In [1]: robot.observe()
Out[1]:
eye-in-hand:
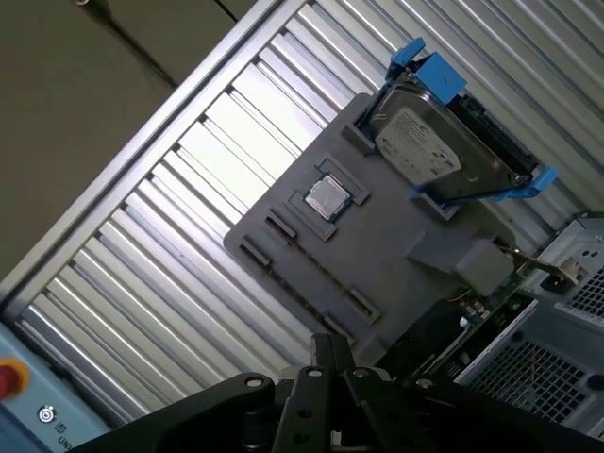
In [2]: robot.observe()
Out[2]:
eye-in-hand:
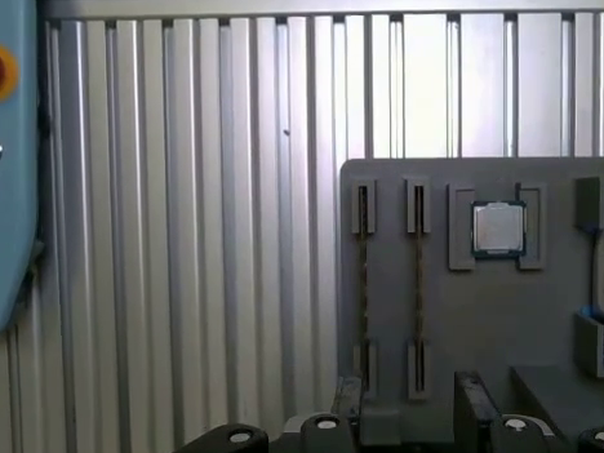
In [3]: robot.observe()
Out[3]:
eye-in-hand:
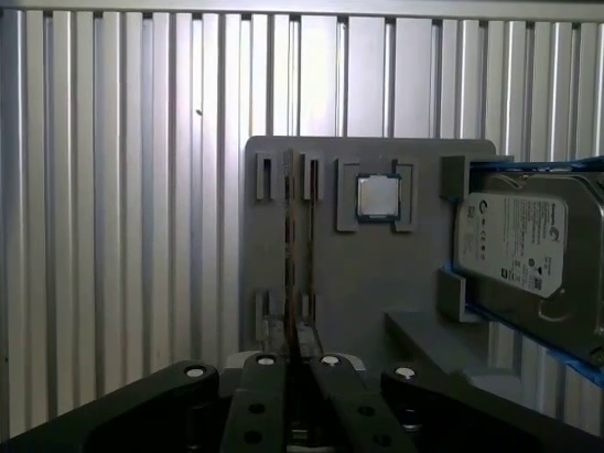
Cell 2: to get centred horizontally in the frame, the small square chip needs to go left.
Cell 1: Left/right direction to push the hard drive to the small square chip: left.
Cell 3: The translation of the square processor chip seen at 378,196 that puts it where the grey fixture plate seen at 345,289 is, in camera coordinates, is 0.9 inches to the left, 3.0 inches down and 0.5 inches forward.
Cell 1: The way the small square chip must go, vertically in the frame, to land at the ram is down.
